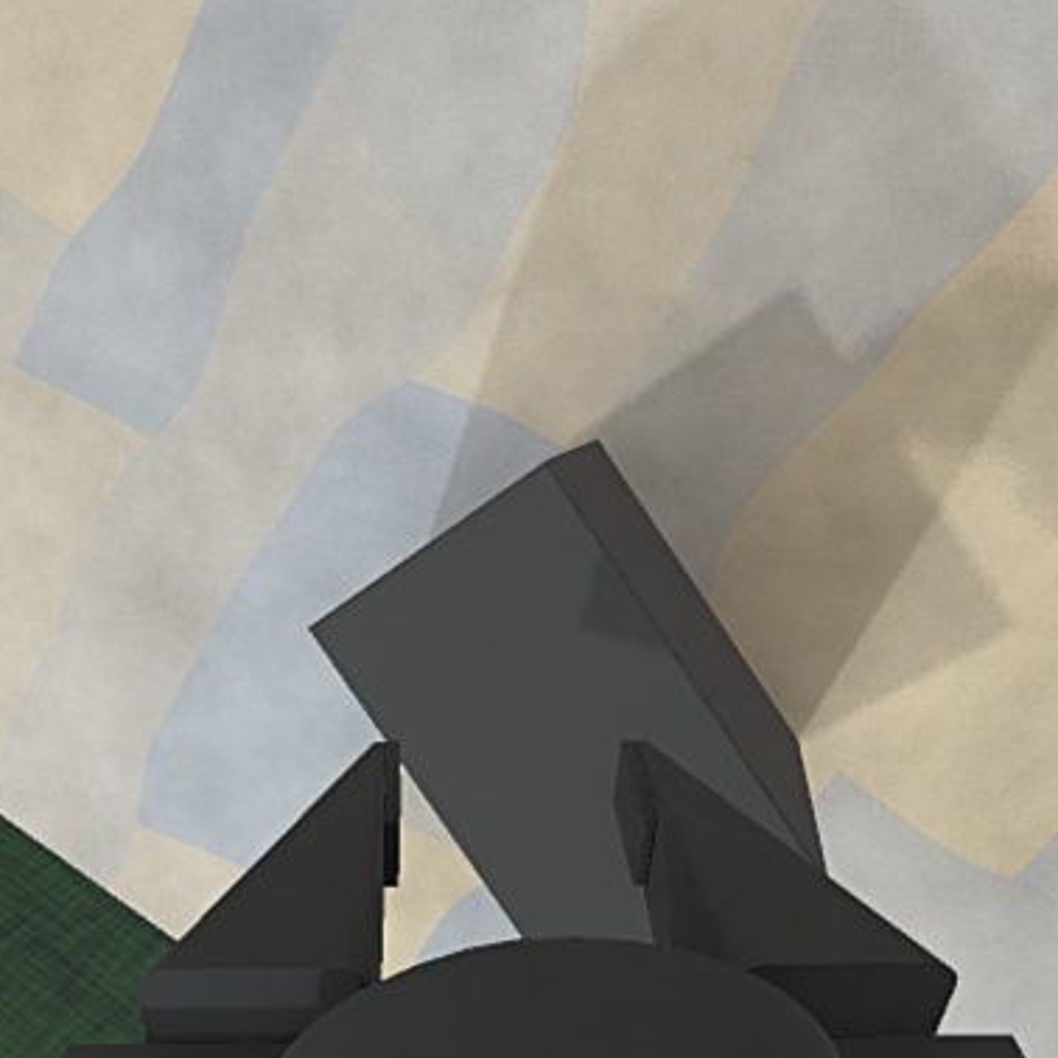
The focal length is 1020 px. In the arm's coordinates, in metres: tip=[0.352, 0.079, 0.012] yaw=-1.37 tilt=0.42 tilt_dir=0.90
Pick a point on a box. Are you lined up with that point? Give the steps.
Box: at (555, 687)
Where the gripper would land: (550, 695)
Gap right in the image: about 0.001 m
Gap up in the image: about 0.002 m
Image right, in the arm's axes = (cos(yaw), sin(yaw)) = (cos(-1.37), sin(-1.37)) = (0.199, -0.980)
Image up, in the arm's axes = (-sin(yaw), cos(yaw)) = (0.980, 0.199)
Move = gap right * image right + gap up * image up = 0.001 * (0.199, -0.980) + 0.002 * (0.980, 0.199) = (0.002, -0.001) m
Target = tip + move = (0.352, 0.079) + (0.002, -0.001) = (0.354, 0.078) m
Distance to move = sqrt(0.002^2 + (-0.001)^2) = 0.002 m
Lined up (within 0.02 m)? 0.002 < 0.02, so yes
